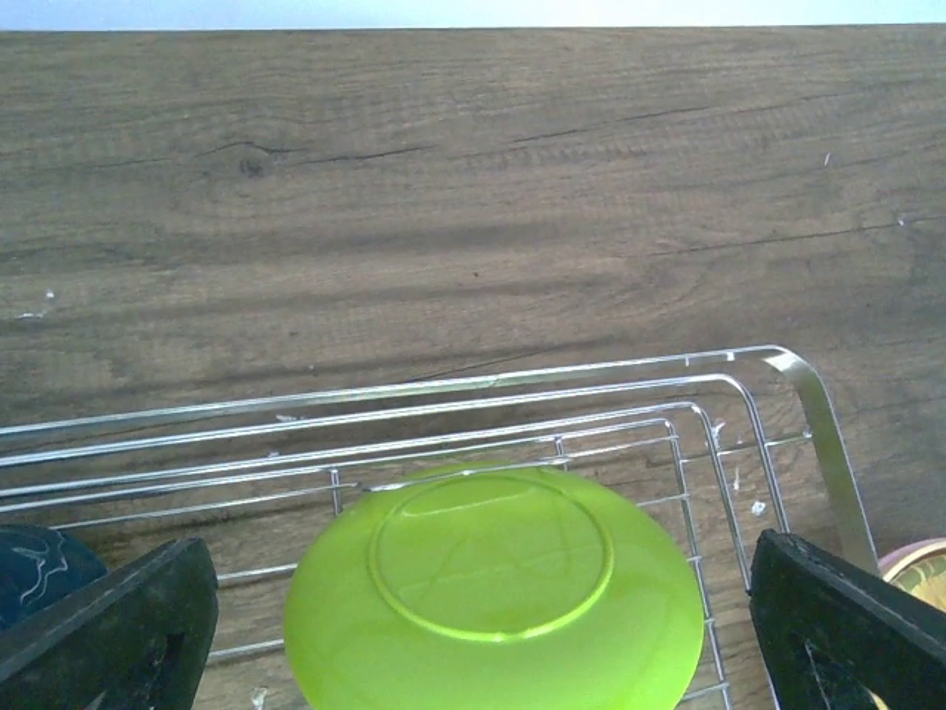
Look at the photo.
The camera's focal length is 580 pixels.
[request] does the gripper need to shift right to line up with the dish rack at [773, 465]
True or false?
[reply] True.
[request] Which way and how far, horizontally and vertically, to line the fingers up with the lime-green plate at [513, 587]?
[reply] Right by 11mm; down by 77mm.
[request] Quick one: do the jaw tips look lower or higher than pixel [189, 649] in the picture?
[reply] Higher.
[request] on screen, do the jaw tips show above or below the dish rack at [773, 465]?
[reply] Below.
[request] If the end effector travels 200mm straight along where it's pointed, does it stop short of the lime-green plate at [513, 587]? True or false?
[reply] False.
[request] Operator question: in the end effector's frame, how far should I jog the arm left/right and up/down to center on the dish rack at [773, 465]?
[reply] Right by 171mm; down by 125mm.
